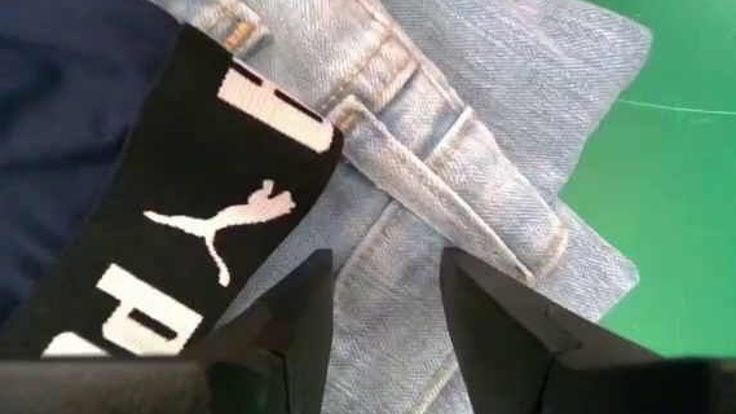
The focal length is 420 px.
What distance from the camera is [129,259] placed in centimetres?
9.6

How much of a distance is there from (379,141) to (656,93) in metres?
0.115

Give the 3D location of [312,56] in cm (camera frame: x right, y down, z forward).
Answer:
(-1.4, -3.8, 10.6)

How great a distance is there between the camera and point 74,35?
3.80 inches

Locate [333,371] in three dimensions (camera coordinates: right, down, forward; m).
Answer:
(-0.009, 0.043, 0.110)

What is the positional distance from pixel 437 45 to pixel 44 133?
4.05 inches

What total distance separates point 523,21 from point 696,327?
0.127 m

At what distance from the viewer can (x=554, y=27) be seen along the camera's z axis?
114 mm

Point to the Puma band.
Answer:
(183, 251)

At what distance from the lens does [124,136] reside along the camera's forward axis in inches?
3.81

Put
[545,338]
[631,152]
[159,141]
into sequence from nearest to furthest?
1. [545,338]
2. [159,141]
3. [631,152]

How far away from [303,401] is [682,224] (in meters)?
0.153

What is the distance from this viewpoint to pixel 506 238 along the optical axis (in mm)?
115

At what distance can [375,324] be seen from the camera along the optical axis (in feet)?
0.368

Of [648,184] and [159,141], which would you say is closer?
[159,141]

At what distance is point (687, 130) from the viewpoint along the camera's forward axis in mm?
157

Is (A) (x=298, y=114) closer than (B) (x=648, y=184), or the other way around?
(A) (x=298, y=114)

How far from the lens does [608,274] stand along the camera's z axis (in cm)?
12.2
